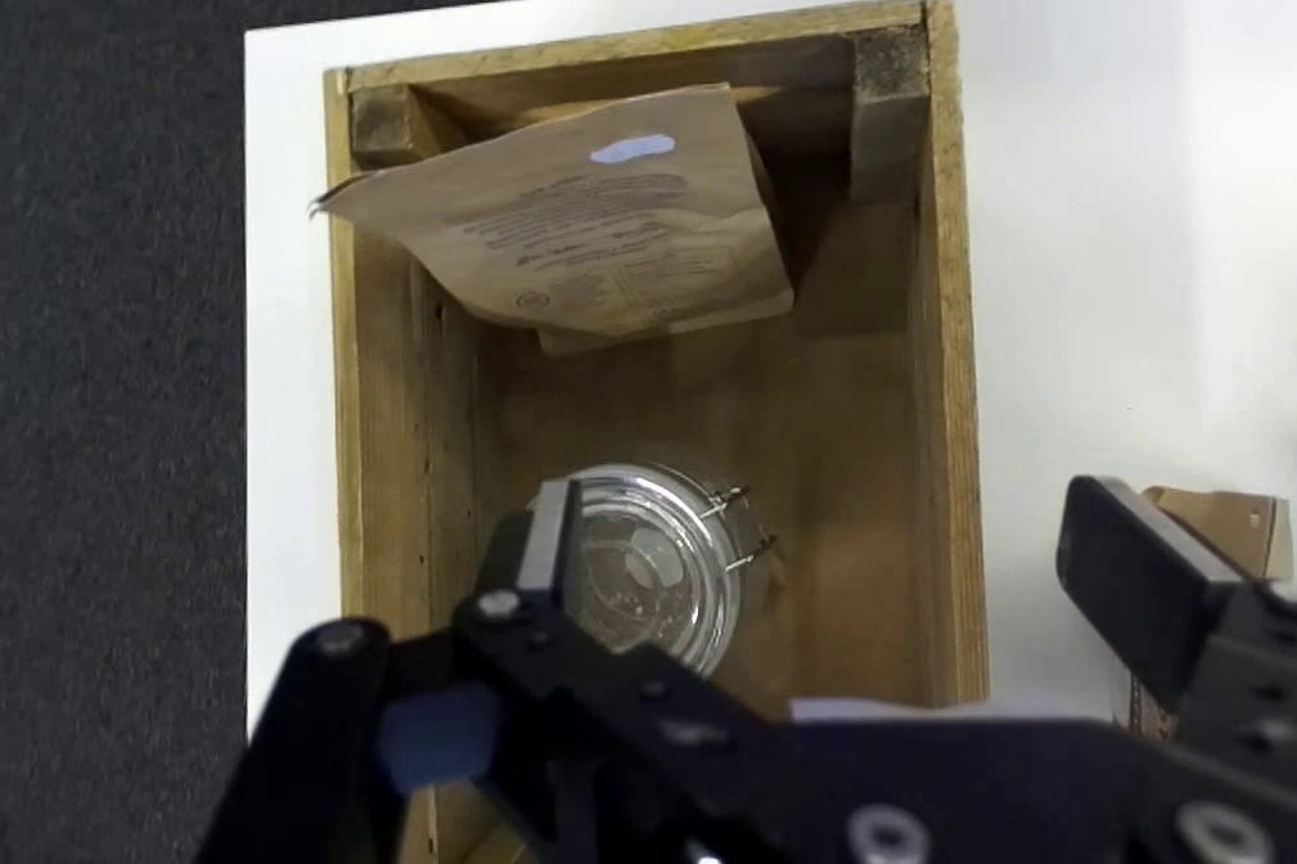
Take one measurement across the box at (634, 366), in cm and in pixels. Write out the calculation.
Real size ~ 21.6 cm
Edges: (337, 380), (970, 352)
Size in pixels = sqrt((970 - 337)**2 + (380 - 352)**2) = 634 px
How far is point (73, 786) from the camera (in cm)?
139.1
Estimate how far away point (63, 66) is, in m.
1.422
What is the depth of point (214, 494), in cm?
134.6
